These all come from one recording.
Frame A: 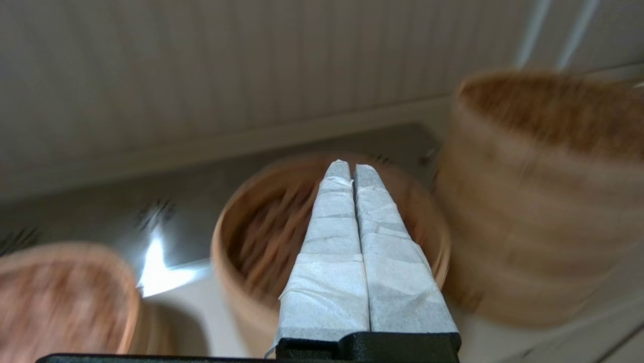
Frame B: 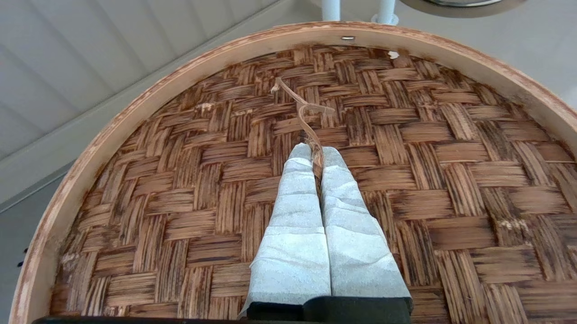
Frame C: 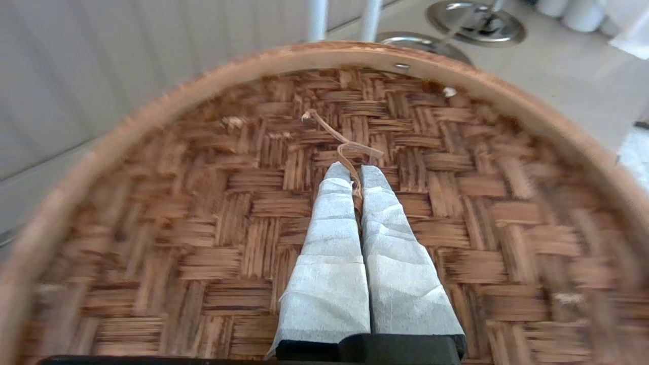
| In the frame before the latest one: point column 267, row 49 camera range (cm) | 22.9 |
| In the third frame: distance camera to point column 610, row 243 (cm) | 14.5 |
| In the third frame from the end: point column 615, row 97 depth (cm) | 43.5 |
